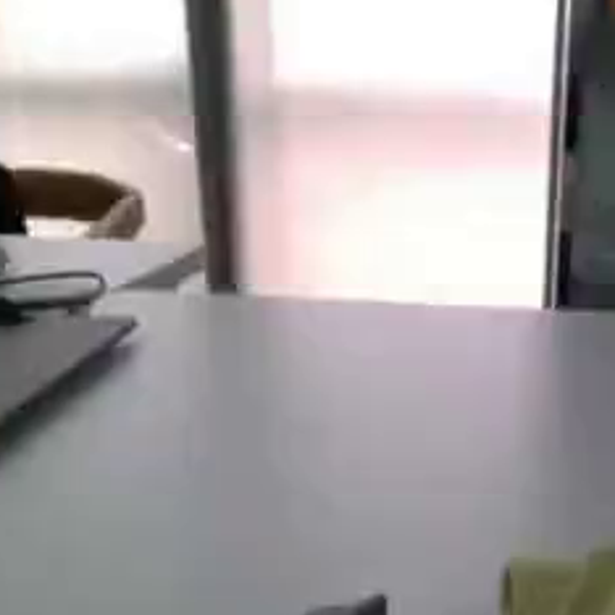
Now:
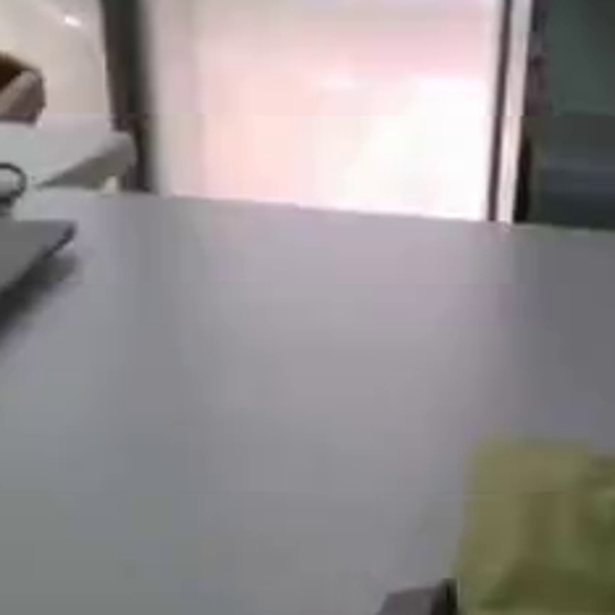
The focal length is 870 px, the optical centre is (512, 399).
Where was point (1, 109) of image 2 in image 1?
[106, 226]
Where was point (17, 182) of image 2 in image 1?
[96, 287]
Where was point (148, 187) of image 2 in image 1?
[234, 286]
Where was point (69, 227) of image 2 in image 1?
[131, 322]
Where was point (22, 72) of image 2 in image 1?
[125, 195]
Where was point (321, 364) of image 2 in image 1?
[327, 428]
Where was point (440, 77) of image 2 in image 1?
[498, 182]
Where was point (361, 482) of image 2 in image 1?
[338, 520]
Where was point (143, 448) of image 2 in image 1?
[162, 494]
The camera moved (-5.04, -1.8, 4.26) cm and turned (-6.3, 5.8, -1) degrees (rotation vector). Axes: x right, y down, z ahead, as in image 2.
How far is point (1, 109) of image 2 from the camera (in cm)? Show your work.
Same point in image 1: (106, 226)
Lens distortion: too large to triangulate
Depth ≈ 117.1 cm
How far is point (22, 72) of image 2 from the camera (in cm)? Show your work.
Same point in image 1: (125, 195)
Lens distortion: too large to triangulate
Depth ≈ 137.3 cm
